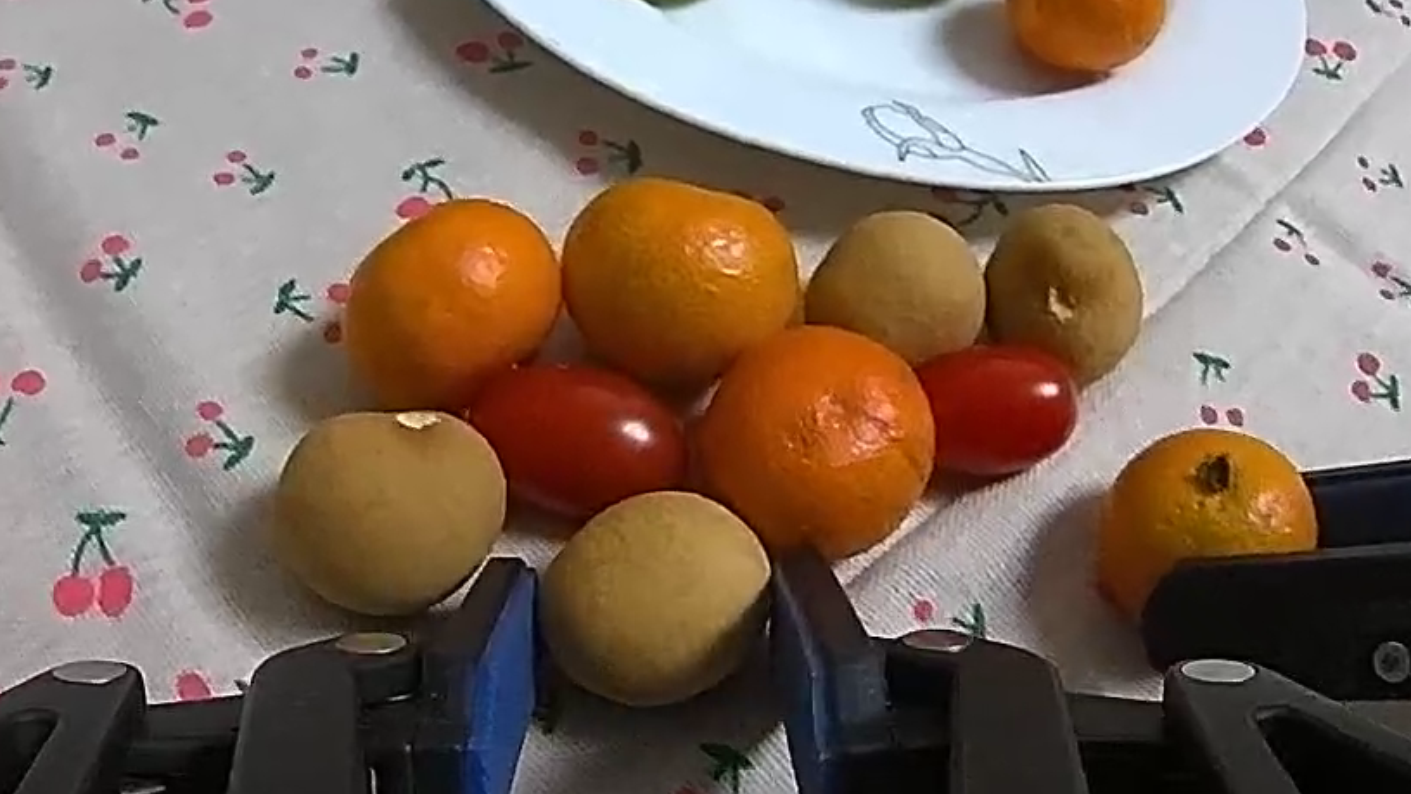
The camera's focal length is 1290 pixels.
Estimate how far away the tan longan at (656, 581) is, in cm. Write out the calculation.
Actual size: about 2.6 cm
Opposite edges: (656, 492), (656, 706)
Apparent size = 706 - 492 = 214 px
Distance from the camera = focal length * actual size / apparent size = 1290 * 2.6 / 214 = 15.7 cm
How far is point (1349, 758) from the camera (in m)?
0.077
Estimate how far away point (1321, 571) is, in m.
0.135
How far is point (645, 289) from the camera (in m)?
0.180
